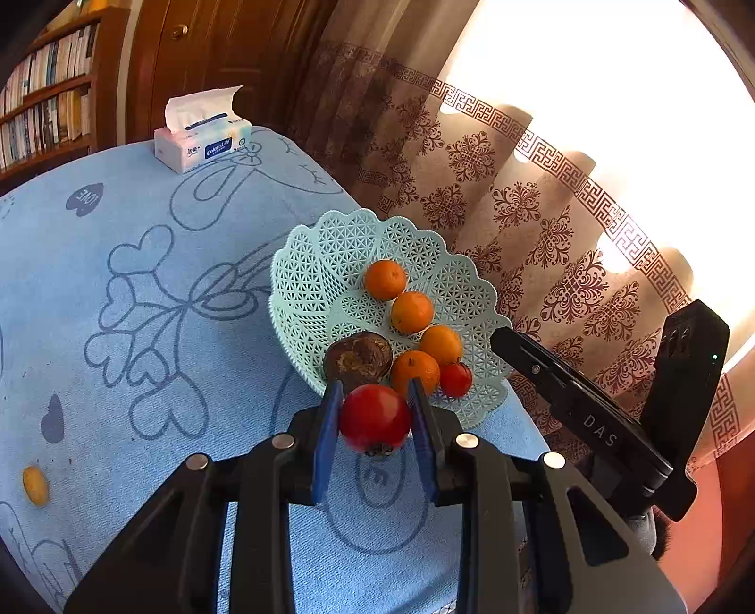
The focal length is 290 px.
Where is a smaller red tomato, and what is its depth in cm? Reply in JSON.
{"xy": [455, 379], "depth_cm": 21.6}
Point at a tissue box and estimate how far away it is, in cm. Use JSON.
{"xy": [203, 141], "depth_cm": 28.5}
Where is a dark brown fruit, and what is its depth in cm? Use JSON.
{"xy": [358, 356], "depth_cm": 18.9}
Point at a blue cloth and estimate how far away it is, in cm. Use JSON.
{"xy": [141, 307], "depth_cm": 18.4}
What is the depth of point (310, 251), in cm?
24.6
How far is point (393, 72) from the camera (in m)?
0.69
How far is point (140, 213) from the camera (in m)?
0.23
